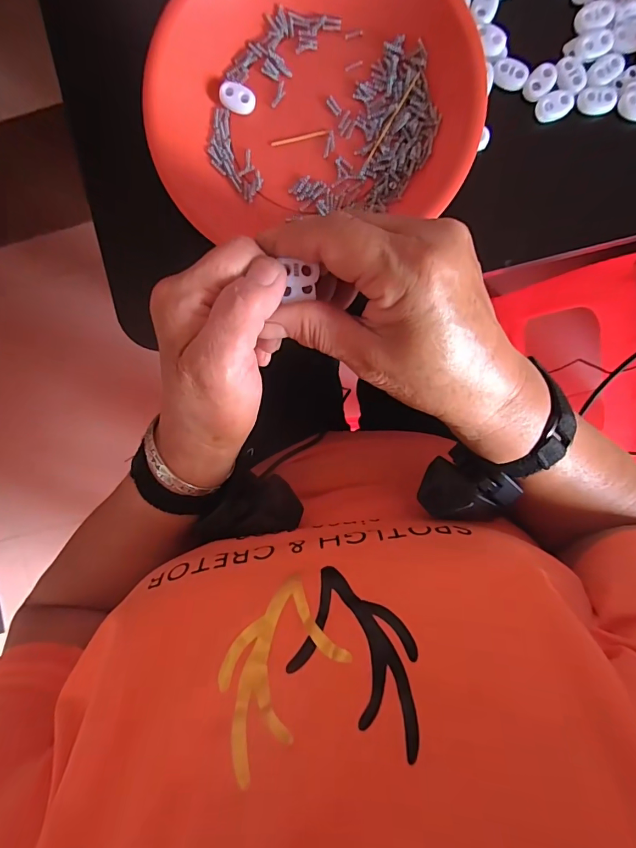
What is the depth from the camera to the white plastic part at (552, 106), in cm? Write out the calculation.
Edge pixels: (535, 117), (573, 96)
Actual size across the view: about 2.7 cm
Size in pixels = sqrt((573 - 535)^2 + (117 - 96)^2) = 43 px
Focal length: about 420 px
Depth = focal length * actual size / size in pixels = 420 * 2.7 / 43 = 26.4 cm
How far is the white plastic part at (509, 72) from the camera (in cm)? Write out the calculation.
Edge pixels: (509, 57), (509, 92)
Actual size across the view: about 2.2 cm
Size in pixels = 92 - 57 = 35 px
Depth = focal length * actual size / size in pixels = 420 * 2.2 / 35 = 26.4 cm
